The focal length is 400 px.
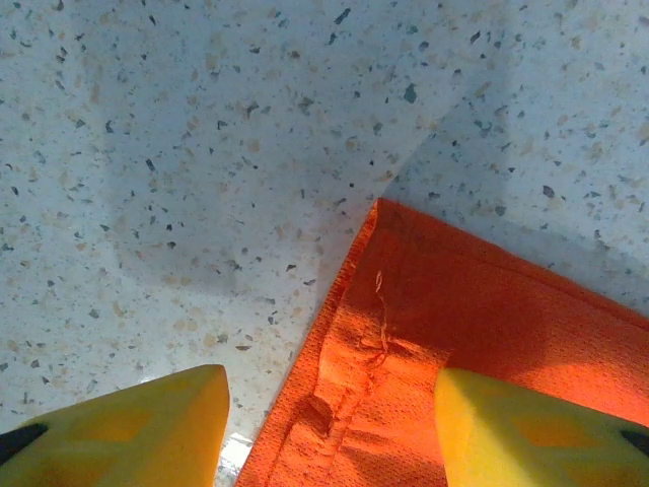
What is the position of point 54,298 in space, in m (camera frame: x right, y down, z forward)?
(-0.082, 0.017, 0.118)

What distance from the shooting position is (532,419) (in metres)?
0.070

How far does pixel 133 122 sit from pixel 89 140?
14mm

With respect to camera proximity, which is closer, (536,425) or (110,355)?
(536,425)

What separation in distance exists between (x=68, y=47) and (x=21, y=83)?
0.017 m

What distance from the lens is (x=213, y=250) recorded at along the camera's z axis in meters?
0.112

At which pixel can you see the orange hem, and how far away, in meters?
(406, 304), 0.107 meters

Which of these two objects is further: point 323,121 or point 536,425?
point 323,121

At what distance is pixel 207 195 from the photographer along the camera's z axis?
11.0cm

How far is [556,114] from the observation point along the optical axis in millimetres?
101

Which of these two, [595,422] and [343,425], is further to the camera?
[343,425]

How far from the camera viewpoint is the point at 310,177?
0.107m

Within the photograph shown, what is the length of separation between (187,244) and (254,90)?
46 millimetres

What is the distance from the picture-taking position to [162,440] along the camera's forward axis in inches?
2.40

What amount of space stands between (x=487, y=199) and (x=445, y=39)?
1.68 inches

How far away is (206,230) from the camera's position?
11.2cm

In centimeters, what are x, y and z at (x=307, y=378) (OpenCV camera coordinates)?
(-0.5, 3.9, 11.4)

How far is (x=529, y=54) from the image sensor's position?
99mm
